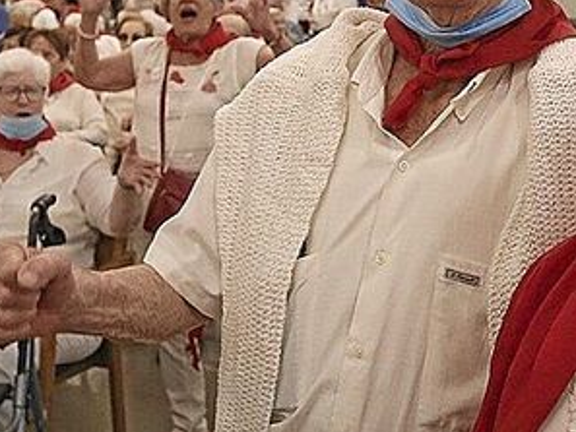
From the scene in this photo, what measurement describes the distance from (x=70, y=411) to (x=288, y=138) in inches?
156

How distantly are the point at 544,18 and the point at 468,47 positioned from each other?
0.10 m

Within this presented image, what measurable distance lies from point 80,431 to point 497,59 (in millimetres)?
3877

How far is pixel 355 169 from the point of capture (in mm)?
1867

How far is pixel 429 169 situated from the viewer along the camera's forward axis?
1.81 metres

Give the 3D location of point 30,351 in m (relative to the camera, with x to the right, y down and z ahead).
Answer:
(-0.61, 0.32, 3.84)

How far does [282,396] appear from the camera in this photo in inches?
74.1

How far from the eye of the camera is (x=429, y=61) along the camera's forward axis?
72.3 inches

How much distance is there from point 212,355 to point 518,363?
14.7ft

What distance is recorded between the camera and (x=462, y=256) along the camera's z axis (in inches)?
70.4

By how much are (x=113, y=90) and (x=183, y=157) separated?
4.14 feet

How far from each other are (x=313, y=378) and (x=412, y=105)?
0.33 metres

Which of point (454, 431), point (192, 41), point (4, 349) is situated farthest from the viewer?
point (192, 41)

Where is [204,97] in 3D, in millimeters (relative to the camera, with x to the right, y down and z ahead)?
(-277, -391, 5436)

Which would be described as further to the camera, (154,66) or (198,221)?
(154,66)

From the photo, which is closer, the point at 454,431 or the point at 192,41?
the point at 454,431

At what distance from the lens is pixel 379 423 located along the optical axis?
1.80 metres

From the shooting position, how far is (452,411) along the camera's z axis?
5.87 feet

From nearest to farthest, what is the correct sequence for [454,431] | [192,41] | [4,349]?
[454,431] < [4,349] < [192,41]

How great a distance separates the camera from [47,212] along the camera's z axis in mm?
4389

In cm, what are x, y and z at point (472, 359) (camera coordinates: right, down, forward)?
(20, 16, 179)

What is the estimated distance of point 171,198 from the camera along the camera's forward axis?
5223mm
